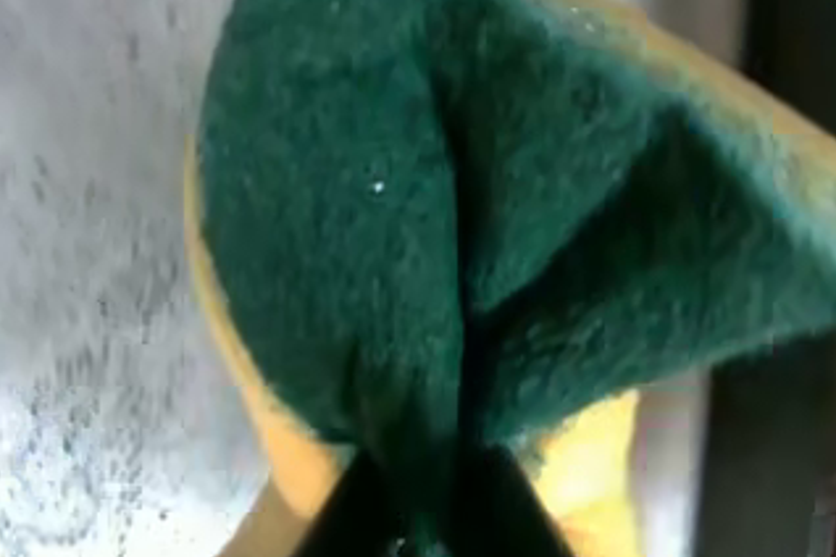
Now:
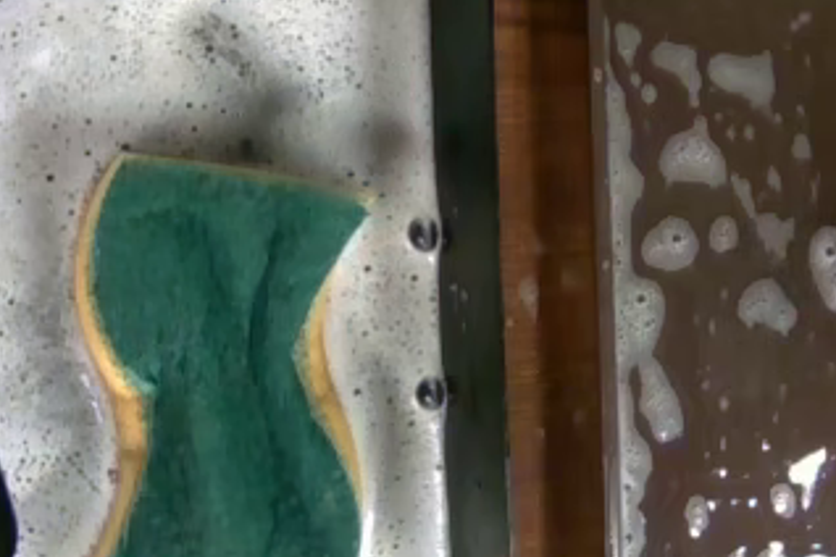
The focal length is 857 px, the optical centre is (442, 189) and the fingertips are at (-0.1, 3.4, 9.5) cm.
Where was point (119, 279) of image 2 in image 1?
[263, 227]
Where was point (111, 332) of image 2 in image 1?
[250, 339]
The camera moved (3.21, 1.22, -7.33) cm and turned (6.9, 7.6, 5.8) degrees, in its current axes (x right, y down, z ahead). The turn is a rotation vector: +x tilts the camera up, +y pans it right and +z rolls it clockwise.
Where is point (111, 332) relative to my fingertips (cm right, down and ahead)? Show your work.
In image 1: (250, 339)
Lens distortion: small
With the camera's turn undone = (250, 339) rotated by (-6.9, -7.6, -5.8) degrees = (141, 483)
Shift in y = 483 - 332 = 151 px
Pixels from centre = 483 - 189 = 294 px
Depth = (focal length * move down - pixels from centre * move ahead) / shift = (857 * 1.22 - 294 * (-7.33)) / 151 = (1045.54 - (-2155.02)) / 151 = 3200.56 / 151 = 21.2 cm
Right of the camera = (x - centre x) * depth / focal length = (111 - 442) * 21.2 / 857 = -8.2 cm
Down from the camera = (y - centre y) * depth / focal length = (332 - 189) * 21.2 / 857 = 3.5 cm
From the fingertips = (right, down, depth) - fingertips = (-8.2, 3.5, 21.2) - (-0.1, 3.4, 9.5) = (-8.1, 0.1, 11.7) cm
Between the fingers? no
